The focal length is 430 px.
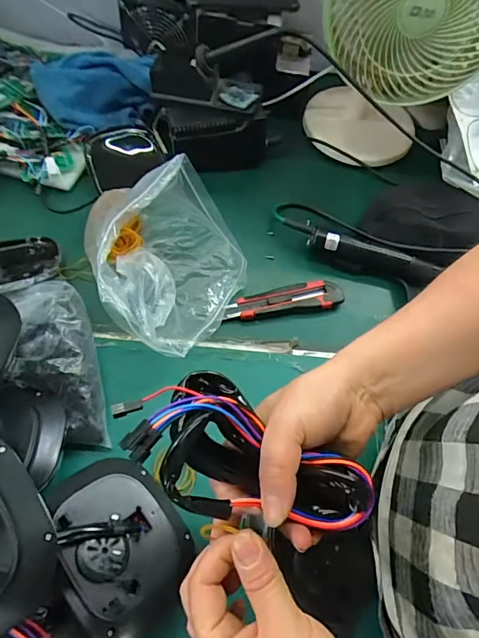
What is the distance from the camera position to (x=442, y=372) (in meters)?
0.300

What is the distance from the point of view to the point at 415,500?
31.8 centimetres

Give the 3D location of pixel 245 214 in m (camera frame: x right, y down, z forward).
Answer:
(0.008, -0.152, 0.634)

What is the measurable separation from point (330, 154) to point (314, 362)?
1.240ft

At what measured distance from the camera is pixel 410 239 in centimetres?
60.7

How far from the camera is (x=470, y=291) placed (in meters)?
0.297

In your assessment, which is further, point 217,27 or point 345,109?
point 345,109

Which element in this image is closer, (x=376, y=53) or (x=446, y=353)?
(x=446, y=353)

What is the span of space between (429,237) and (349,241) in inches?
4.18

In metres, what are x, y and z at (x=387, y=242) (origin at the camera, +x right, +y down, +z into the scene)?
(0.205, -0.105, 0.601)

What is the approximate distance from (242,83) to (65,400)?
1.690ft

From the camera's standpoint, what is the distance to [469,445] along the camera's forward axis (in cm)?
26.4

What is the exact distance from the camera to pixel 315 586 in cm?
35.9

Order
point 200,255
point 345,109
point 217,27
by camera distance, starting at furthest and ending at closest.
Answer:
point 345,109 > point 217,27 > point 200,255

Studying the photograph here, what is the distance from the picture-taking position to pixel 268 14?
2.205 ft

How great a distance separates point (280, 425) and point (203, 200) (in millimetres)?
334

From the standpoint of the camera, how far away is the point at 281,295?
568 mm

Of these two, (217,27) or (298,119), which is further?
(298,119)

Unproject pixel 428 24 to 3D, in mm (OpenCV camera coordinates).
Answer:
(232, -361, 531)

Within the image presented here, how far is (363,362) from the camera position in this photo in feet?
0.972

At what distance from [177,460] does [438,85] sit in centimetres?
60.0

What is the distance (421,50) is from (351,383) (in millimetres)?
502

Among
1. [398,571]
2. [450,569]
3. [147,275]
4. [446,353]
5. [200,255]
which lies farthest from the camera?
[200,255]
